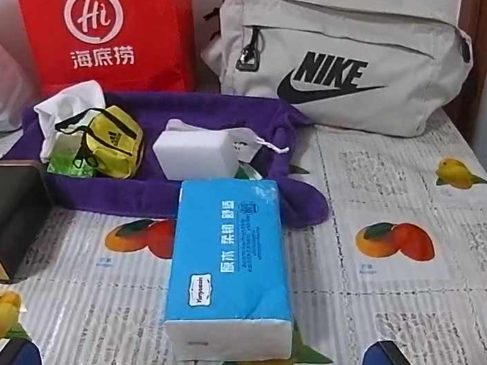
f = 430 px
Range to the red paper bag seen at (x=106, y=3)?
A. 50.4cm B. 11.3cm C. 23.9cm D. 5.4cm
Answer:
A
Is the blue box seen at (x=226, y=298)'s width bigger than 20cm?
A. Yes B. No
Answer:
B
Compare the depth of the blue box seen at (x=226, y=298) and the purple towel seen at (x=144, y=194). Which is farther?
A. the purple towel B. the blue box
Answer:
A
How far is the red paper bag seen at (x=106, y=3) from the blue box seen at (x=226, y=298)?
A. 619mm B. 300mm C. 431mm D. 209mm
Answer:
C
